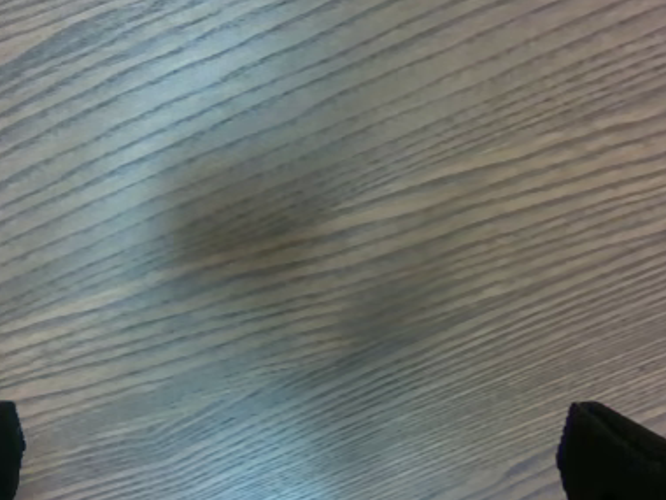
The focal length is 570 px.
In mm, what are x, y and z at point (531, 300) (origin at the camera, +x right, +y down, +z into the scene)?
(101, 26, 303)

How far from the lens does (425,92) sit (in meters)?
0.273

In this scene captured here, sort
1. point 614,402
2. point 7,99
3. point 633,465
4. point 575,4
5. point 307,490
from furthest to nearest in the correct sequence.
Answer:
1. point 614,402
2. point 307,490
3. point 575,4
4. point 7,99
5. point 633,465

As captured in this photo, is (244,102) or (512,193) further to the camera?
(512,193)

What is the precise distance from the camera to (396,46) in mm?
266

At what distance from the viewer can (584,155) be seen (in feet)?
0.963

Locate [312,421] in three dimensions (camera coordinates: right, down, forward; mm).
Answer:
(-11, 87, 294)

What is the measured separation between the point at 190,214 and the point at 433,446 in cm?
17.5

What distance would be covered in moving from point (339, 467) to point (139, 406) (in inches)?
4.24

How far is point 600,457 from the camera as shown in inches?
3.46

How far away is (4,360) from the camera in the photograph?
0.262m

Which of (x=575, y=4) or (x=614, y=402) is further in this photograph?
(x=614, y=402)

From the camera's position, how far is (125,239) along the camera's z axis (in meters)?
0.261

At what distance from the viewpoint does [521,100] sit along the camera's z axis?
28.2 cm

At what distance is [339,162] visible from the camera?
27.2 cm

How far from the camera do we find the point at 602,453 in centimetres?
8.7

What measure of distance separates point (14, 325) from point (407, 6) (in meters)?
0.239

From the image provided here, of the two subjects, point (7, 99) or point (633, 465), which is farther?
point (7, 99)

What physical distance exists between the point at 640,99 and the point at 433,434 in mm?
199

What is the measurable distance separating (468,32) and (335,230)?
0.113 meters

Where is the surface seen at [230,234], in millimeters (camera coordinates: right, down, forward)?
(-49, -8, 269)

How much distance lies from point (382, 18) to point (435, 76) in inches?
1.45

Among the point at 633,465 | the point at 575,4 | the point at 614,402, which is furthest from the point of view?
the point at 614,402
